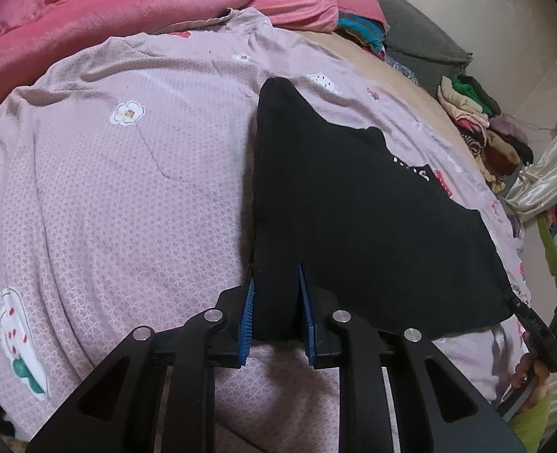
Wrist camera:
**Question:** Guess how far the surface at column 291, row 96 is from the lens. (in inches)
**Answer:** Approx. 7.6 in

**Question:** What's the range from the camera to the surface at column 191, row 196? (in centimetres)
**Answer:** Approx. 15.2 cm

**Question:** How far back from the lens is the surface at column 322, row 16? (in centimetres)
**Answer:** Approx. 80.5 cm

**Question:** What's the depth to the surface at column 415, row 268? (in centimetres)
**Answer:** Approx. 17.9 cm

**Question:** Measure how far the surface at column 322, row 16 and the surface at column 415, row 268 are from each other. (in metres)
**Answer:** Approx. 1.256 m

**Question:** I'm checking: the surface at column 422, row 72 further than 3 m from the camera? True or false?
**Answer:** False

